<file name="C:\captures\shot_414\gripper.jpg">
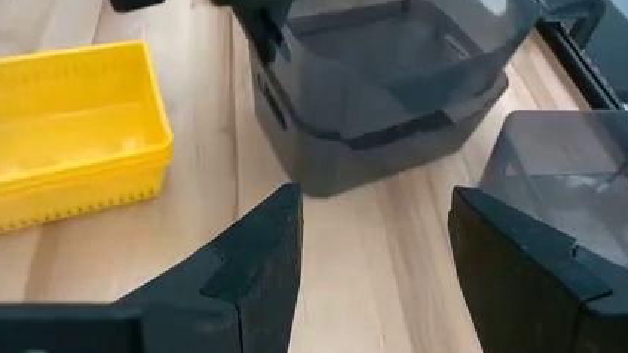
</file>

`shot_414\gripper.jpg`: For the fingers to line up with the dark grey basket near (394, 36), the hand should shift 0.043 meters right.
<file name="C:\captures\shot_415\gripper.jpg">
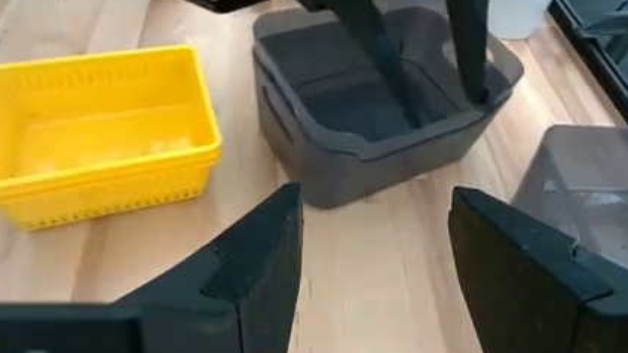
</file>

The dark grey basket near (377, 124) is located 0.359 meters from the end effector's fingertips.
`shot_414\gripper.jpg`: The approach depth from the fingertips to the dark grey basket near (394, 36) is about 0.369 meters.
